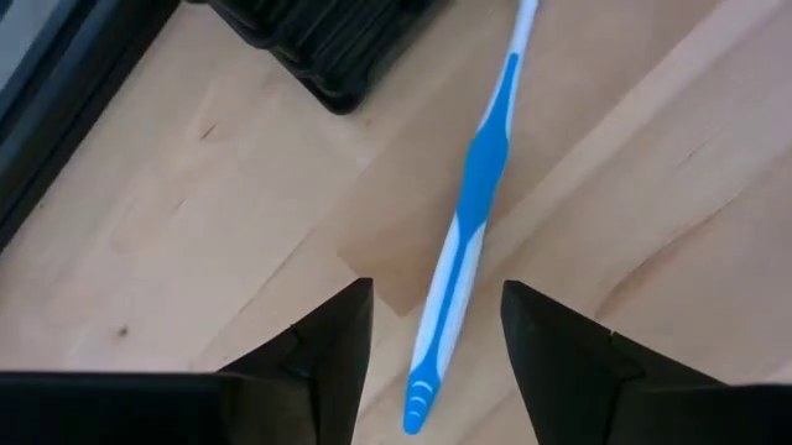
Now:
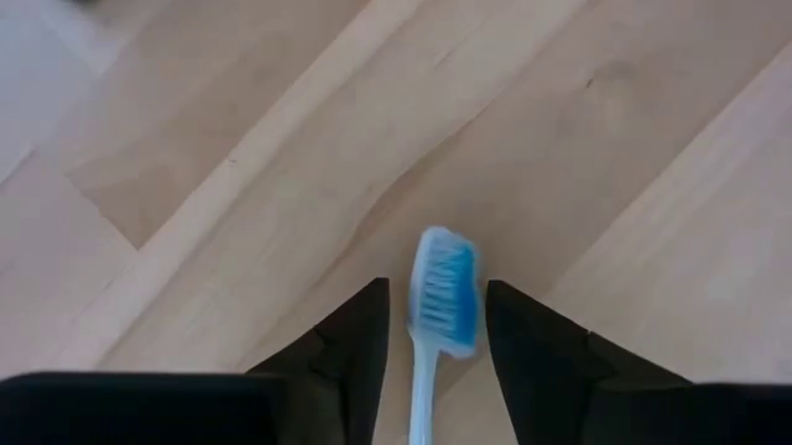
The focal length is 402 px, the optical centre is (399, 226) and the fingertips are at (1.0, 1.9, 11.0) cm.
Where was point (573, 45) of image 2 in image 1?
out of view
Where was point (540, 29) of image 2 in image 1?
out of view
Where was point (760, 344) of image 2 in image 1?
out of view
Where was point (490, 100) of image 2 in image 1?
[735, 196]
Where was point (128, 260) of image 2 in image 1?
[392, 326]
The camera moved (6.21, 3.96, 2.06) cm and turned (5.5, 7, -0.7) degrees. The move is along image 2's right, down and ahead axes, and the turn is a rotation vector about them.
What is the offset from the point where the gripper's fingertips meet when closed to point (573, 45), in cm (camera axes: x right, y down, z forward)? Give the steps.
In image 1: out of view, so can't triangulate
Depth by eye ≈ 11.3 cm
Right of the camera = (x - centre x) * depth / focal length = (573 - 399) * 11.3 / 402 = 4.9 cm
Down from the camera = (y - centre y) * depth / focal length = (45 - 226) * 11.3 / 402 = -5.1 cm
From the fingertips = (right, down, depth) - fingertips = (4.9, -5.1, 11.3) - (1.0, 1.9, 11.0) = (3.9, -7.0, 0.3) cm
Between the fingers? no
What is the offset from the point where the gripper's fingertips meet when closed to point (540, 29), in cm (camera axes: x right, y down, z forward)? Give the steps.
In image 1: out of view, so can't triangulate
Depth by eye ≈ 11.3 cm
Right of the camera = (x - centre x) * depth / focal length = (540 - 399) * 11.3 / 402 = 4.0 cm
Down from the camera = (y - centre y) * depth / focal length = (29 - 226) * 11.3 / 402 = -5.5 cm
From the fingertips = (right, down, depth) - fingertips = (4.0, -5.5, 11.3) - (1.0, 1.9, 11.0) = (3.0, -7.4, 0.3) cm
Between the fingers? no
